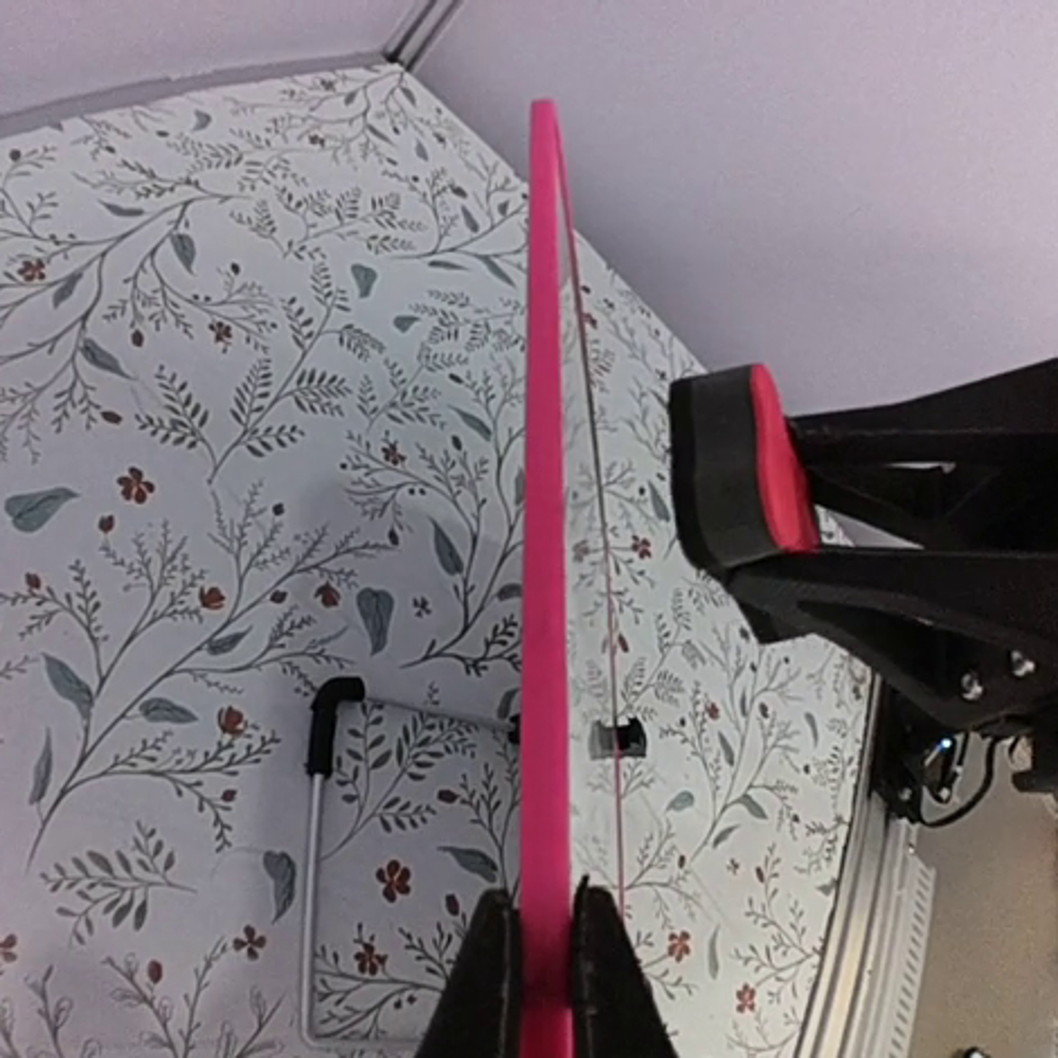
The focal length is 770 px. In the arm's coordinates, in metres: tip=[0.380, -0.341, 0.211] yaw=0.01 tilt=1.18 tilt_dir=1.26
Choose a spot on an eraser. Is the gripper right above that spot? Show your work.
Eraser: at (766, 462)
Where the gripper would land: (191, 944)
Offset right in the picture: about 0.026 m
Offset up in the picture: about 0.073 m
Picture right, in the arm's axes = (cos(yaw), sin(yaw)) = (cos(0.01), sin(0.01)) = (1.000, 0.010)
Picture up, in the arm's axes = (-sin(yaw), cos(yaw)) = (-0.010, 1.000)
Move = offset right * picture right + offset up * picture up = 0.026 * (1.000, 0.010) + 0.073 * (-0.010, 1.000) = (0.025, 0.073) m
Target = tip + move = (0.380, -0.341) + (0.025, 0.073) = (0.405, -0.268) m
Length of the move = sqrt(0.025^2 + 0.073^2) = 0.077 m
Lined up (within 0.02 m)? 0.077 >= 0.02, so no
